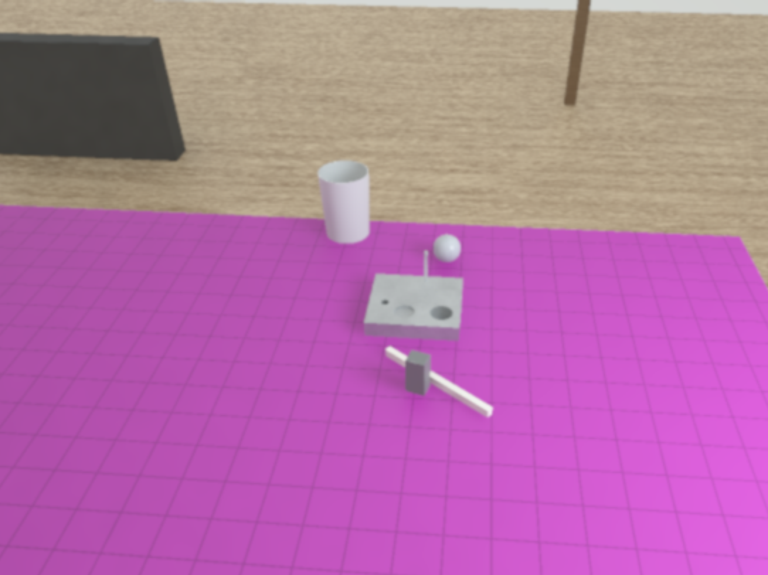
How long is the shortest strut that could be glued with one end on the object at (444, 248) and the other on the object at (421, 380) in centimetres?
26.1 cm

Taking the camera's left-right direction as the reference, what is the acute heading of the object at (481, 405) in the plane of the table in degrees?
44 degrees

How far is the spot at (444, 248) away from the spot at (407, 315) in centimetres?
15.9 cm

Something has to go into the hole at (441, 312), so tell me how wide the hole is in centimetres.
3.1 cm

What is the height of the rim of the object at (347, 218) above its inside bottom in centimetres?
10.6 cm

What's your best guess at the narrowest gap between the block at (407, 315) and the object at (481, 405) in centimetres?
3.2 cm

